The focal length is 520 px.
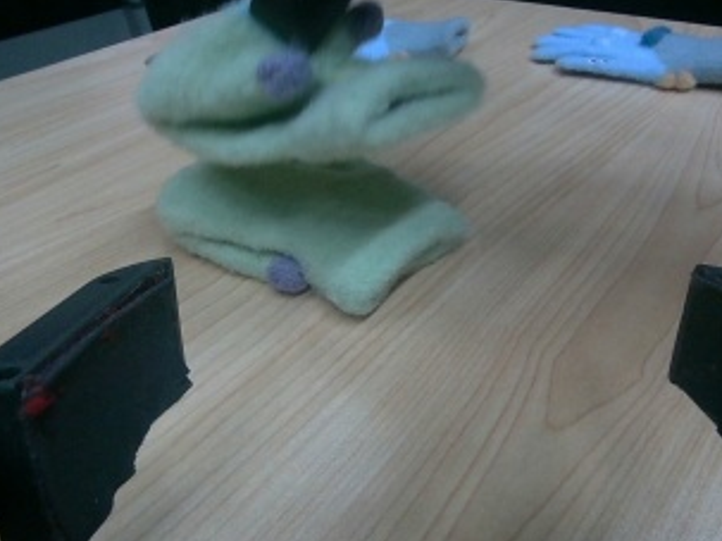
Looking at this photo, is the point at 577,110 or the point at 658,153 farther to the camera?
the point at 577,110

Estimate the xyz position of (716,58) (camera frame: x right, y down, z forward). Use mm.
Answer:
(201, -120, 282)

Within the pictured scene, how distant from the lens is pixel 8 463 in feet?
0.198

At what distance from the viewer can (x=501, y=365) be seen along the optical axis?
0.155 metres

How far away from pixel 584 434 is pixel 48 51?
1808mm

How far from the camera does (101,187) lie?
0.863 feet

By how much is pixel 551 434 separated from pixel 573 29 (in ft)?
1.054

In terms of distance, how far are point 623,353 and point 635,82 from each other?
22.0 centimetres

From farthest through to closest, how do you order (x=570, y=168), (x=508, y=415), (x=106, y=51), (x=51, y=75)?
(x=106, y=51) → (x=51, y=75) → (x=570, y=168) → (x=508, y=415)

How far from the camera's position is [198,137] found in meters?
0.170

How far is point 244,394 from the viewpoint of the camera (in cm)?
15.7

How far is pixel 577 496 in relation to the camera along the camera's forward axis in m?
0.123

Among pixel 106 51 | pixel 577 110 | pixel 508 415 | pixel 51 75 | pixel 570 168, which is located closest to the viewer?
pixel 508 415

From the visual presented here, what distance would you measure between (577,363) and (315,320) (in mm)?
85

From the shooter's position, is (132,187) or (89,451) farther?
(132,187)

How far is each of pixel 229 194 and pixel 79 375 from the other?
14.1 cm

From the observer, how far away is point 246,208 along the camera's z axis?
19.5cm

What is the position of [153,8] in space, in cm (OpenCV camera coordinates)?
(-63.0, -79.9, 156.9)

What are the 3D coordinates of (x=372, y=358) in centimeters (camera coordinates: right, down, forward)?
(0.4, 2.8, 16.2)

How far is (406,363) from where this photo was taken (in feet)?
0.523

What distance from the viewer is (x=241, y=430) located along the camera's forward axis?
0.147 metres

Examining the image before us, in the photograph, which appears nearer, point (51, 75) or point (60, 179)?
point (60, 179)

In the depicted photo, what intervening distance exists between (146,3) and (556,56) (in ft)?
5.332
